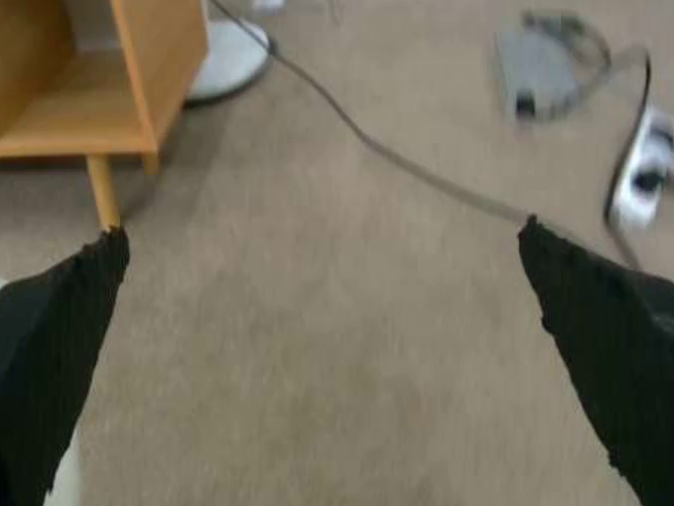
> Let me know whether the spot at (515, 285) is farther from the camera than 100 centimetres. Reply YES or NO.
NO
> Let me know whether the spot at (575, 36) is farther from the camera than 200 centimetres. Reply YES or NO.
NO
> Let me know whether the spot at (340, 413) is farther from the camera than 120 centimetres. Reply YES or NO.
NO
